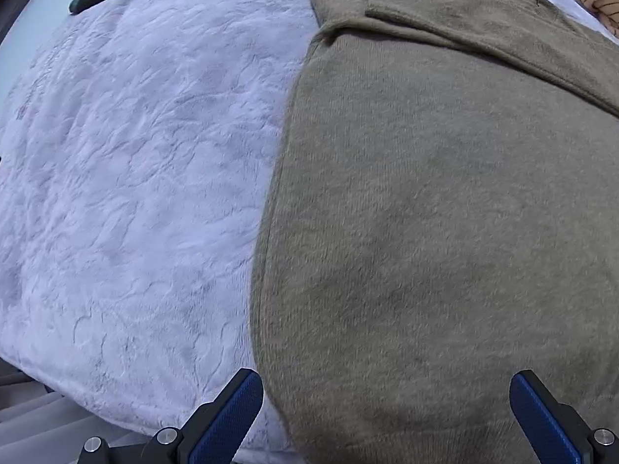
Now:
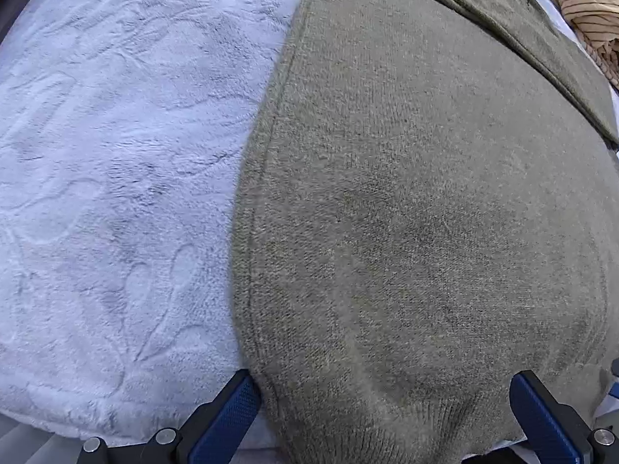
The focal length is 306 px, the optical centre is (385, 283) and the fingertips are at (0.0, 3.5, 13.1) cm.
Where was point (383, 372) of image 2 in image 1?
[364, 408]
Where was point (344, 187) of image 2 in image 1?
[320, 276]
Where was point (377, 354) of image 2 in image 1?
[358, 394]
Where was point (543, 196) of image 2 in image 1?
[539, 234]
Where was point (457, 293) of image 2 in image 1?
[427, 347]
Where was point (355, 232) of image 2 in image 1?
[334, 307]
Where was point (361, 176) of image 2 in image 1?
[334, 266]
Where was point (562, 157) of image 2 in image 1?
[579, 179]
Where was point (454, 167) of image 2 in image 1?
[428, 233]
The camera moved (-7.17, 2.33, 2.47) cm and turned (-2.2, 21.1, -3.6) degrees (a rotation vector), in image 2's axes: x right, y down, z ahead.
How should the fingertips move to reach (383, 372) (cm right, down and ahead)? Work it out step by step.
Match in image 1: (364, 408)
Lens distortion: small
Without the rotation = (364, 408) rotated by (2.2, -21.1, 3.6) degrees = (235, 401)
Disparity in x = 235 - 383 = -148 px
Pixels from centre = 235 - 385 = -150 px
Depth = (focal length × move right - pixels from centre × move ahead) / disparity = (306 × (-7.17) - (-150) × 2.47) / (-148) = (-2194.02 - (-370.5)) / (-148) = -1823.52 / (-148) = 12.3 cm
Right of the camera = (x - centre x) × depth / focal length = (383 - 385) × 12.3 / 306 = -0.1 cm
Down from the camera = (y - centre y) × depth / focal length = (372 - 283) × 12.3 / 306 = 3.6 cm
From the fingertips = (right, down, depth) - fingertips = (-0.1, 3.6, 12.3) - (0.0, 3.5, 13.1) = (-0.1, 0.1, -0.8) cm
Would the fingertips close on that exact spot? yes
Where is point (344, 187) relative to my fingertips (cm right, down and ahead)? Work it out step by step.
Match in image 1: (320, 276)
Lens distortion: small
Without the rotation = (320, 276) rotated by (2.2, -21.1, 3.6) degrees = (186, 253)
Disparity in x = 186 - 344 = -158 px
Pixels from centre = 186 - 385 = -199 px
Depth = (focal length × move right - pixels from centre × move ahead) / disparity = (306 × (-7.17) - (-199) × 2.47) / (-158) = (-2194.02 - (-491.53)) / (-158) = -1702.49 / (-158) = 10.8 cm
Right of the camera = (x - centre x) × depth / focal length = (344 - 385) × 10.8 / 306 = -1.4 cm
Down from the camera = (y - centre y) × depth / focal length = (187 - 283) × 10.8 / 306 = -3.4 cm
From the fingertips = (right, down, depth) - fingertips = (-1.4, -3.4, 10.8) - (0.0, 3.5, 13.1) = (-1.4, -6.9, -2.3) cm
Would the fingertips close on that exact spot? no
